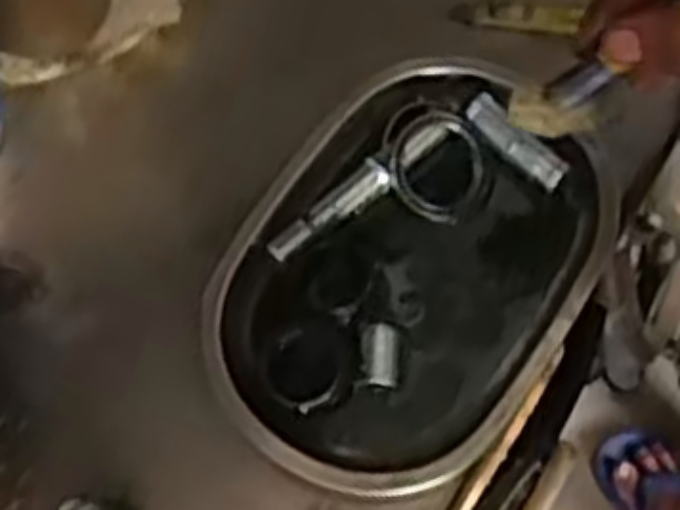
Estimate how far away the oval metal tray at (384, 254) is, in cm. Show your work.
Endpoints: (510, 80), (252, 443)
True size ~ 21.5 cm
Size in the image = sqrt((510 - 252)**2 + (443 - 80)**2) = 445 px
Focal length ~ 1240 px
Distance from the camera = focal length * true size / size in the image = 1240 * 21.5 / 445 = 59.9 cm
